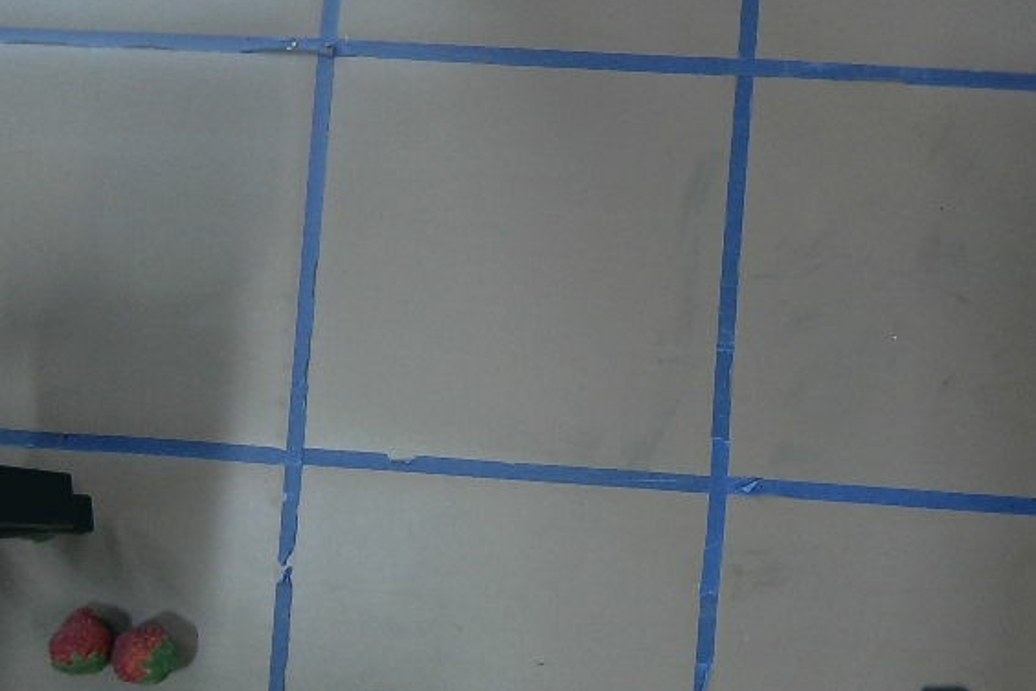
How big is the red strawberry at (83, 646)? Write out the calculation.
Real size: about 3.1 cm
Edge pixels: (61, 628), (105, 664)
Size in the image = sqrt((105 - 61)^2 + (664 - 628)^2) = 57 px
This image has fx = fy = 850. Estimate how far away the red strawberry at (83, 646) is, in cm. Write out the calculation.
Distance = focal length * real size / size in the image = 850 * 3.1 / 57 = 46.2 cm
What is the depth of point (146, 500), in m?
0.496
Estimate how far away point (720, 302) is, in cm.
48.4
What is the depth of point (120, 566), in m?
0.496
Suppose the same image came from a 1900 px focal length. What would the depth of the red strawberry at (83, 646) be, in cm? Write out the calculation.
Distance = focal length * real size / size in the image = 1900 * 3.1 / 57 = 103.3 cm
